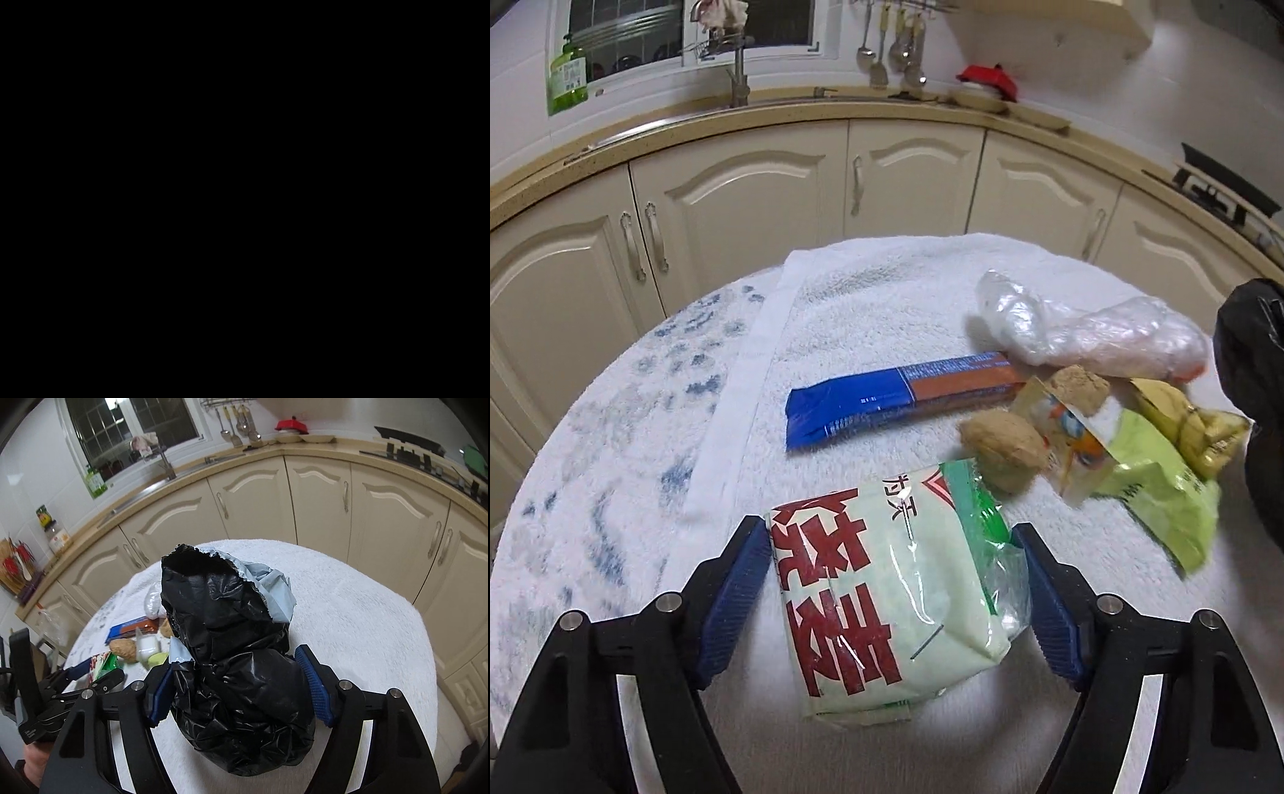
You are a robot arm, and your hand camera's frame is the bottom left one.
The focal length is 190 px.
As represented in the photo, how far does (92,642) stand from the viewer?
249 millimetres

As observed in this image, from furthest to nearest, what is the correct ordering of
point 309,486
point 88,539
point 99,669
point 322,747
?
point 309,486 > point 88,539 > point 99,669 > point 322,747

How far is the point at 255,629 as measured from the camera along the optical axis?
0.08m

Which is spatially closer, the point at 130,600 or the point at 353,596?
the point at 353,596

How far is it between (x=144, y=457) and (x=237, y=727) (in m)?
1.22

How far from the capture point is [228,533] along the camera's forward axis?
86.9cm

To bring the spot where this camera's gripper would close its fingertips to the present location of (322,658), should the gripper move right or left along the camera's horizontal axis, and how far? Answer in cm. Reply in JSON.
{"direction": "right", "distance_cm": 7.0}

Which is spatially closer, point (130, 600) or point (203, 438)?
point (130, 600)

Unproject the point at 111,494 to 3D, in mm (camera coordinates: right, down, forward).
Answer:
(-812, -656, 851)

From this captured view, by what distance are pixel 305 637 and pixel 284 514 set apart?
934mm

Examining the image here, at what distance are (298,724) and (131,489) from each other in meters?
1.33

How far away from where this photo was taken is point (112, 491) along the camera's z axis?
2.777 feet

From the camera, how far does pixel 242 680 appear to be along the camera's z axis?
76 millimetres

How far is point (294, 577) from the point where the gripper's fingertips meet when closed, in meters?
0.12

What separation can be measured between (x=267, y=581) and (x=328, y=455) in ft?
2.48

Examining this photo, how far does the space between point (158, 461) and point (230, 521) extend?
27.05 inches

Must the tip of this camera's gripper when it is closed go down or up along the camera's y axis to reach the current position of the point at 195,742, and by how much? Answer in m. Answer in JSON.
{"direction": "down", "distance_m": 0.034}

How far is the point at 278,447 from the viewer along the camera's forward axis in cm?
76.6

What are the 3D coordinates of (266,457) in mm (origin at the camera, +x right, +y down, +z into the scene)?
(126, -654, 691)

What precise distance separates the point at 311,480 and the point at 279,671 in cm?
87.8

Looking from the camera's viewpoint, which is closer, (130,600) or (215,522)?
(130,600)

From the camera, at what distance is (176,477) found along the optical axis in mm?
763

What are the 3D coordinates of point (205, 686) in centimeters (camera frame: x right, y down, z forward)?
(-1.7, 4.4, 8.5)

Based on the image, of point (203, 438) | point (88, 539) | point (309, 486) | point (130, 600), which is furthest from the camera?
point (203, 438)

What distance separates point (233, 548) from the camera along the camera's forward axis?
11.31 inches

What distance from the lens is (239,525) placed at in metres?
0.86

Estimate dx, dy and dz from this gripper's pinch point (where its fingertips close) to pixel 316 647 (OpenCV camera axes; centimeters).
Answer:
(6.8, 0.8, 2.4)
